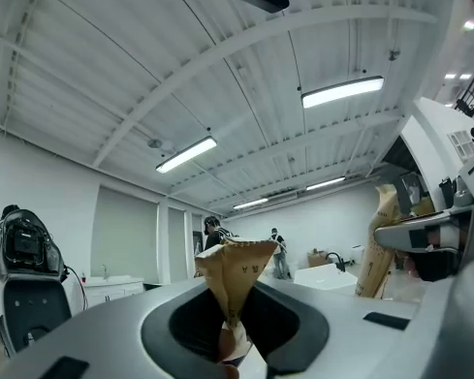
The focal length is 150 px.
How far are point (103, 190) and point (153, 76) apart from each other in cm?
221.7

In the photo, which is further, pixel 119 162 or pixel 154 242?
pixel 154 242

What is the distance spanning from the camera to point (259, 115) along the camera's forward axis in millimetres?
1981

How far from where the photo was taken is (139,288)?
176.4cm

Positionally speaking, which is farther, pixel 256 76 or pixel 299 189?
pixel 299 189

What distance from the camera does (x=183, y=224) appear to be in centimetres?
393.3

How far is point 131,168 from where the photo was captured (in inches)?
99.36

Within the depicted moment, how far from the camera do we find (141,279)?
6.144 feet

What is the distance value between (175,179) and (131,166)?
1017mm

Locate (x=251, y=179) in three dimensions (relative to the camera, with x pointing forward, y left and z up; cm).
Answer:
(376.9, -37.4, 25.3)

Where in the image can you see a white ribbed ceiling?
(120, 70)

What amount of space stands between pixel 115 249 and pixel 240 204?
349.4 cm

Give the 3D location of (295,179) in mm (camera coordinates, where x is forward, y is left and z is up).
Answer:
(3888, -1597, 280)

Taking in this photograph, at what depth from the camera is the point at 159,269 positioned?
2.742 metres

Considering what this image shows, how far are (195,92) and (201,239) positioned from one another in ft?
13.435

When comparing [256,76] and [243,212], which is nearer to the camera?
[256,76]

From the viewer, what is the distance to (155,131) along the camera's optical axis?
6.250 feet

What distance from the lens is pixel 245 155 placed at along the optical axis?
2.793 m
